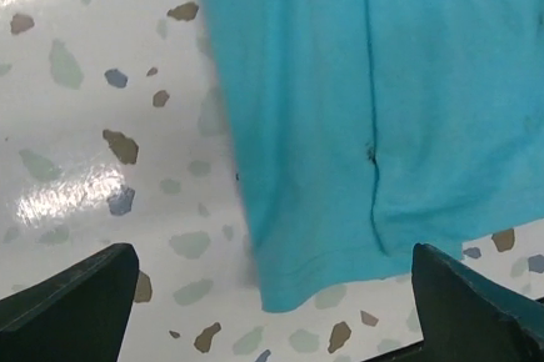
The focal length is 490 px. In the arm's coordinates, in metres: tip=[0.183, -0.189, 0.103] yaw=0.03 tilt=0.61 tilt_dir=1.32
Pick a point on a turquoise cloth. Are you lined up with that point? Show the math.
Turquoise cloth: at (393, 8)
Spot straight below the gripper: (244, 176)
Offset right in the picture ≈ 0.070 m
Offset up in the picture ≈ 0.079 m
Picture right, in the arm's axes = (cos(yaw), sin(yaw)) = (cos(0.03), sin(0.03)) = (1.000, 0.030)
Picture up, in the arm's axes = (-sin(yaw), cos(yaw)) = (-0.030, 1.000)
Move = offset right × picture right + offset up × picture up = 0.070 × (1.000, 0.030) + 0.079 × (-0.030, 1.000) = (0.068, 0.081) m
Goal = tip + move = (0.183, -0.189) + (0.068, 0.081) = (0.251, -0.108) m
Length of the move = √(0.068² + 0.081²) = 0.106 m
Lined up (within 0.02 m)? 0.106 ≥ 0.02, so no
